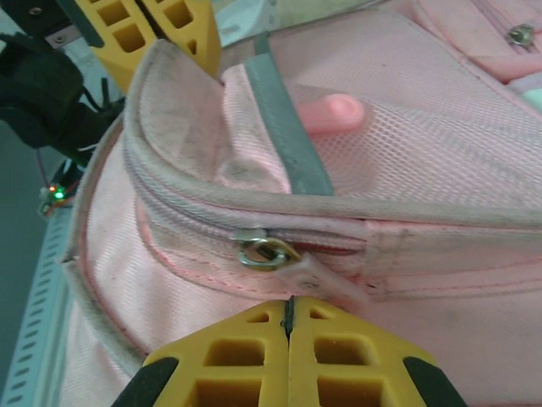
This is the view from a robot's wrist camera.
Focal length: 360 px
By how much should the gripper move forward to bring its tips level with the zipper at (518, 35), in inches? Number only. 5.5
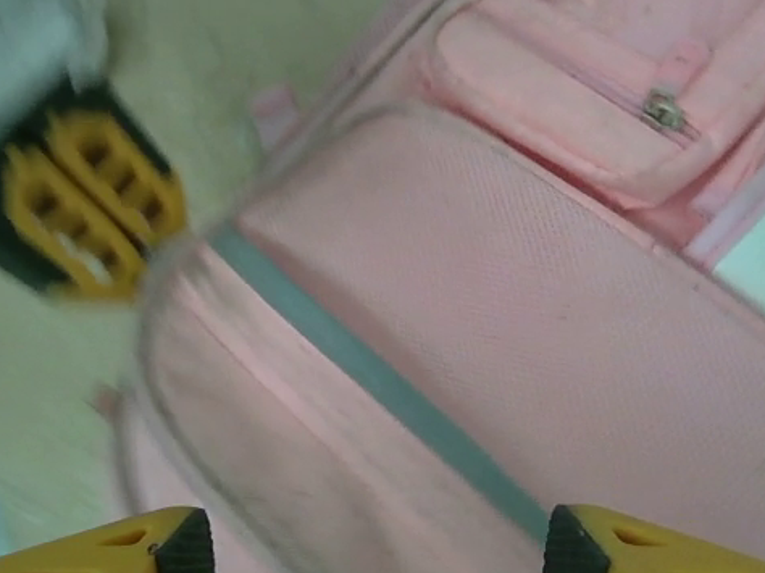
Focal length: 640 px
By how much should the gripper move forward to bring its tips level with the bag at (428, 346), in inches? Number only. 4.4
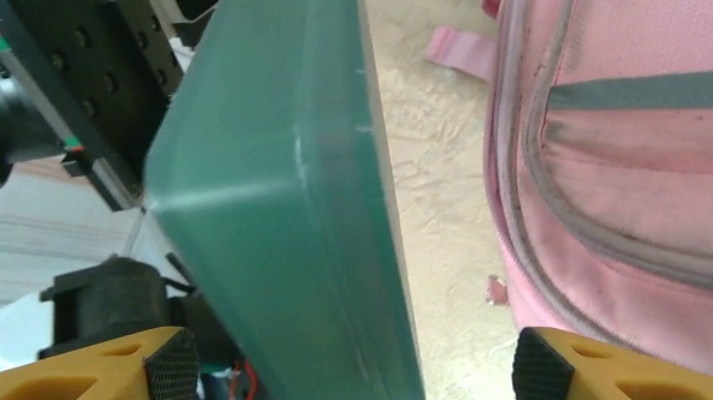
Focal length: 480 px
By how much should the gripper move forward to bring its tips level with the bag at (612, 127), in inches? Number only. 3.2
